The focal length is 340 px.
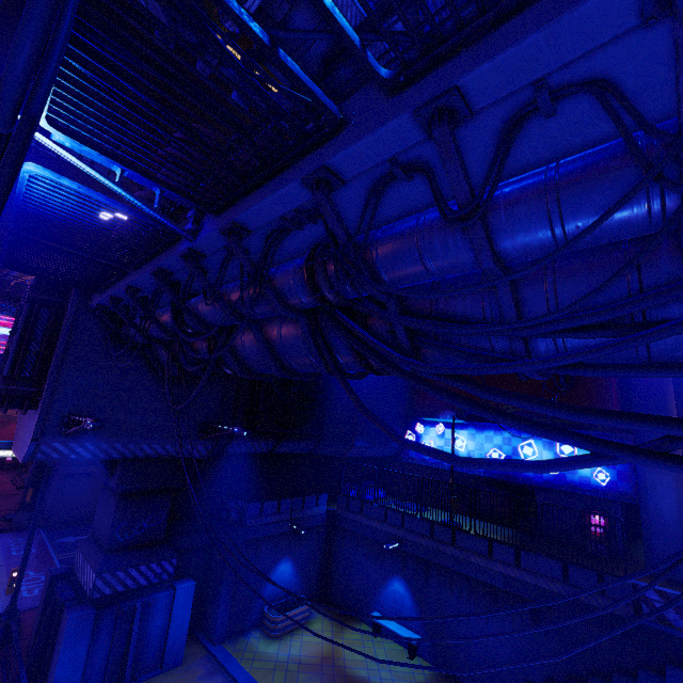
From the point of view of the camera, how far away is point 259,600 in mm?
15344

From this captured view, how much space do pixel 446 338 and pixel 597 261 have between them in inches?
74.3

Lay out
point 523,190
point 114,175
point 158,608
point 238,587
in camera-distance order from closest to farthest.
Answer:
point 523,190, point 158,608, point 238,587, point 114,175

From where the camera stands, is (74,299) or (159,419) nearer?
(74,299)

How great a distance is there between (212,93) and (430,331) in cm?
8798

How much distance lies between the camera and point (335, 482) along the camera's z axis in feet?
73.1

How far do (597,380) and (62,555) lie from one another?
3230 centimetres

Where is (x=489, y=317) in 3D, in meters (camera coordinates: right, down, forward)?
(1.87, -0.30, 4.32)

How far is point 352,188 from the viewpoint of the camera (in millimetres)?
4234

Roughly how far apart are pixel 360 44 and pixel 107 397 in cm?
1251

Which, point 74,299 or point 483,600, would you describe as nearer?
point 74,299

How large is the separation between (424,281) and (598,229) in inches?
72.5

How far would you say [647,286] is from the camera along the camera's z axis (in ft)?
10.8

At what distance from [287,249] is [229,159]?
1847 cm

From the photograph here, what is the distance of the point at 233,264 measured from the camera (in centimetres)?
681

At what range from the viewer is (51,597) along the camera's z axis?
41.0ft

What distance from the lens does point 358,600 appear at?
54.7ft

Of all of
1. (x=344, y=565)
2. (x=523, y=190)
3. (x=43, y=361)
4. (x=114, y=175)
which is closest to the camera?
(x=523, y=190)

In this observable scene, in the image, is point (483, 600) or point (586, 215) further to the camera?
point (483, 600)

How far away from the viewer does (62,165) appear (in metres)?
69.8

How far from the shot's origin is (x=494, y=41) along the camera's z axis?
2566 millimetres

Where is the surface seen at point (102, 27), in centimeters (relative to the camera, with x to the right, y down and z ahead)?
(-4130, -5441, 5912)

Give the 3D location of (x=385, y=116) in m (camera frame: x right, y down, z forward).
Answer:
(0.42, -2.12, 3.22)
